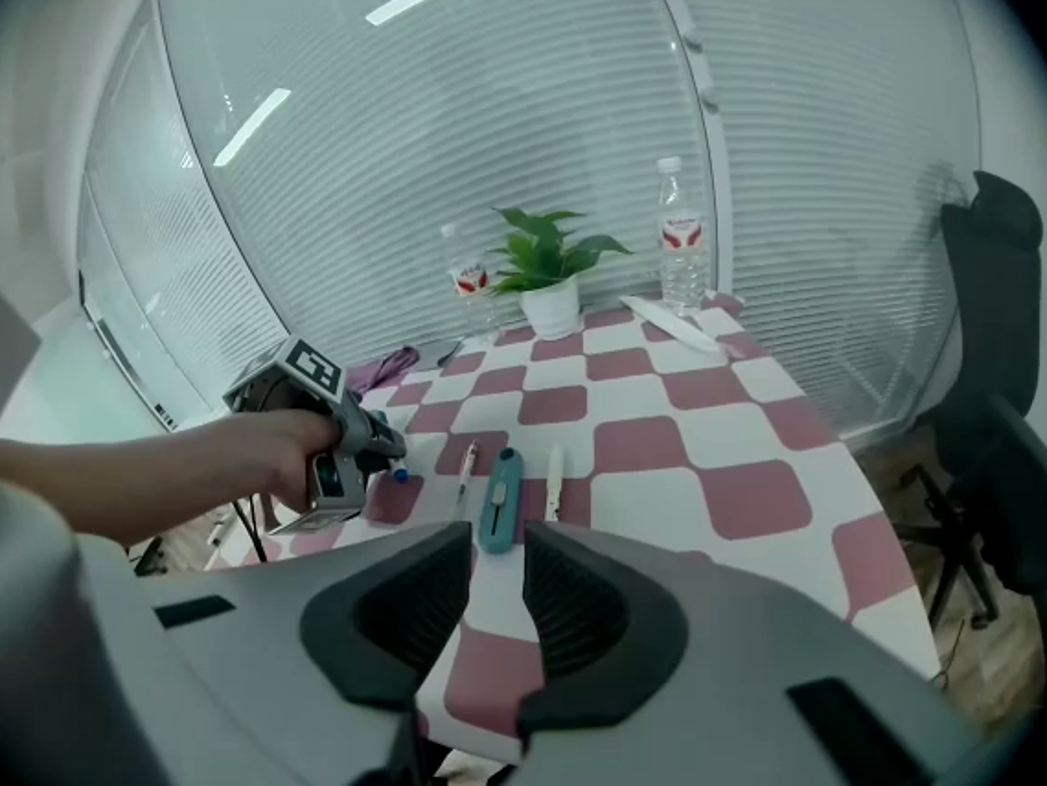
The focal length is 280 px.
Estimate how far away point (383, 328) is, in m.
0.676
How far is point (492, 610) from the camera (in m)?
0.171
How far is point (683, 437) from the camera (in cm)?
23.2
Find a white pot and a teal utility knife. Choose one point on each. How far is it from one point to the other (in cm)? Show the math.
White pot: pixel (551, 308), depth ≈ 41.9 cm
Teal utility knife: pixel (501, 505), depth ≈ 22.9 cm
Offset across the image ≈ 23.5 cm
Depth offset = 41.9 − 22.9 = 19.0 cm
Straight-line distance = √(offset across the image² + depth offset²) = √(23.5² + 19.0²) = 30.2 cm
